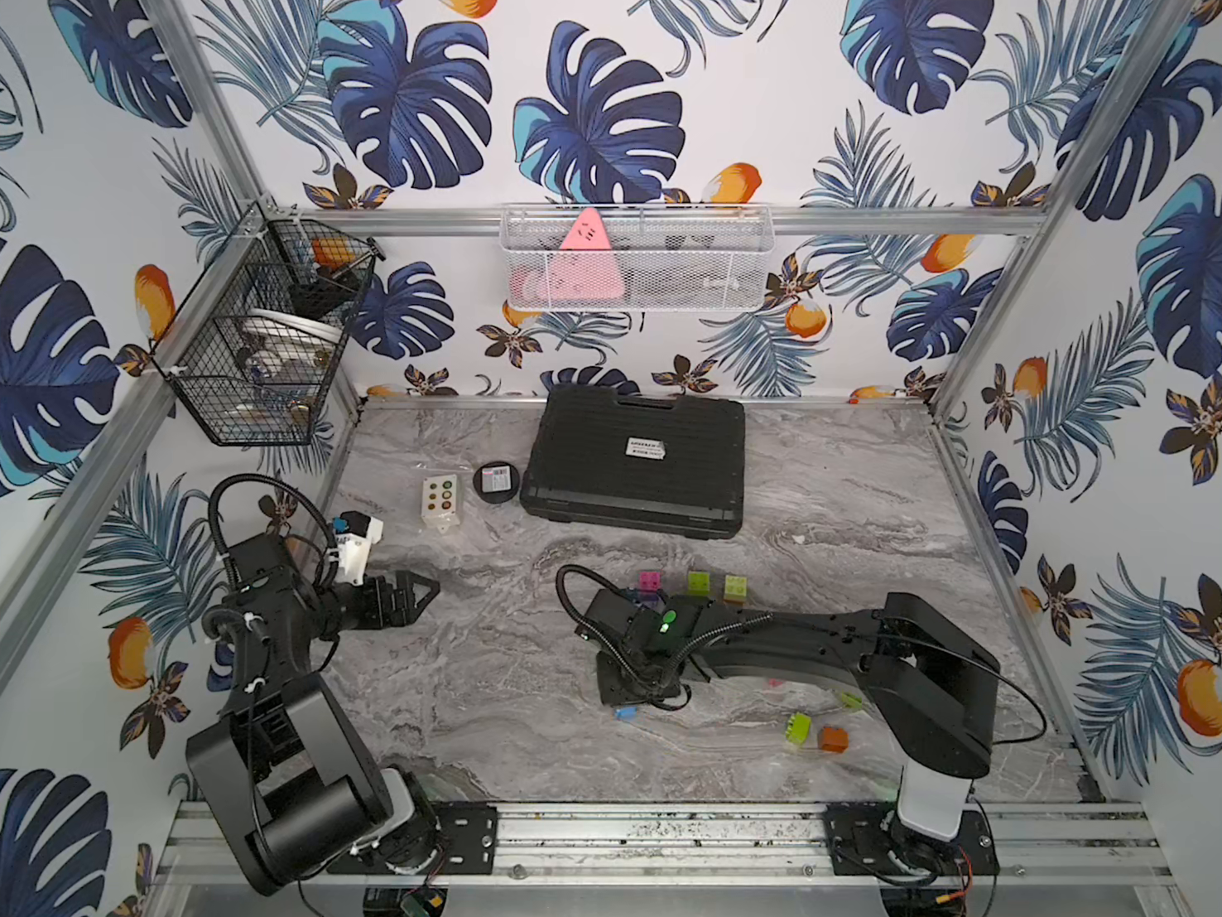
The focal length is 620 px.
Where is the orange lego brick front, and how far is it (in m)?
(831, 739), 0.837 m
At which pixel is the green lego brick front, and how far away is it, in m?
(798, 728), 0.826 m
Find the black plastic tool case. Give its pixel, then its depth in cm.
(589, 446), 106.9 cm
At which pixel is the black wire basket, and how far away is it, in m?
(255, 361), 0.847 m
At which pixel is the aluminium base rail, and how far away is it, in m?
(671, 847), 0.764 m
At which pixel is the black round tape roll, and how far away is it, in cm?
(496, 483), 109.0 cm
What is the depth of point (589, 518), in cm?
105.9
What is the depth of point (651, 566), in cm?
100.7
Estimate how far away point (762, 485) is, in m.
1.117
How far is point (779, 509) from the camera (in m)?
1.086
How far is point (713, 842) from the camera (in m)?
0.769
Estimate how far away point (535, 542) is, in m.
1.039
